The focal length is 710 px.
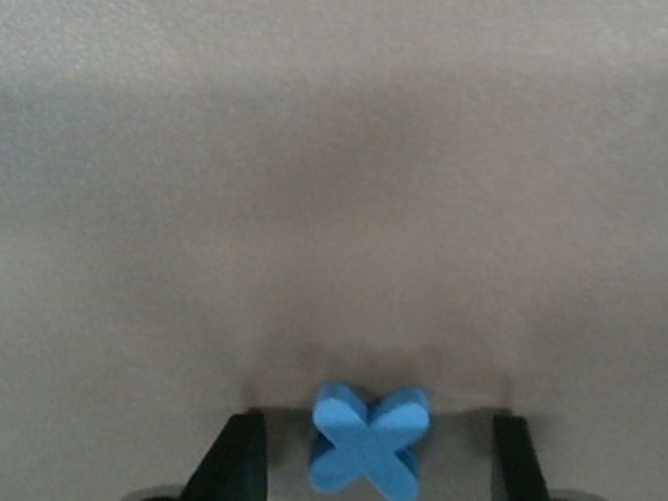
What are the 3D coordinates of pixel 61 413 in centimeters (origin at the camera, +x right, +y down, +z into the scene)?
(-5.9, 3.5, 16.5)

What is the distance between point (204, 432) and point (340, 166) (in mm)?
67

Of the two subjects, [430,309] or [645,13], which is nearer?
[645,13]

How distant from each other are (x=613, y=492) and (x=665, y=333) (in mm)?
39

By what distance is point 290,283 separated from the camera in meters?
0.151

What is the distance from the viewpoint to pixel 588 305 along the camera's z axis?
0.146 metres

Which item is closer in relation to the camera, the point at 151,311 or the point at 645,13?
the point at 645,13

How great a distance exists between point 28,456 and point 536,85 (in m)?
0.136

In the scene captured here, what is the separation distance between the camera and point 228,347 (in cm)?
15.7

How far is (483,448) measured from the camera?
15.7 cm

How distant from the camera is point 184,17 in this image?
0.458 feet

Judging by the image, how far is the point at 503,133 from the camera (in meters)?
0.138

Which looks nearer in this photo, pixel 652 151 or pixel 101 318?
pixel 652 151

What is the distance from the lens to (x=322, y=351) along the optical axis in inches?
6.09

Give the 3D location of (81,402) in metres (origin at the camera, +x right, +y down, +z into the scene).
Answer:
(-0.054, 0.033, 0.164)

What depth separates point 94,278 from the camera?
156mm

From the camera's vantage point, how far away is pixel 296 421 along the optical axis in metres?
0.160

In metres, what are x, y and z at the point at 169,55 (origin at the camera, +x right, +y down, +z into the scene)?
(-0.032, -0.038, 0.142)

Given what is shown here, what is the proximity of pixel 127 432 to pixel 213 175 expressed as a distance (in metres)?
0.061

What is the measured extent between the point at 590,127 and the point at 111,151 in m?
0.096
